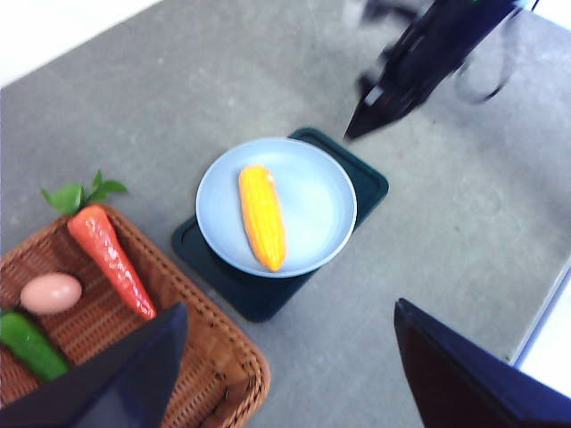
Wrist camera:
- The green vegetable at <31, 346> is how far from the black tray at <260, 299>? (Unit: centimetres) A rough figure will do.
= 23
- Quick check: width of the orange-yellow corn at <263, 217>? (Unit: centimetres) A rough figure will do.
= 5
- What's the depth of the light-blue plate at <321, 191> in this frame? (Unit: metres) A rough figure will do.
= 0.55
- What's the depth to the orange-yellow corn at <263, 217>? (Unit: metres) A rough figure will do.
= 0.49
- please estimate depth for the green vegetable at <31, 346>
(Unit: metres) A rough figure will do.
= 0.40
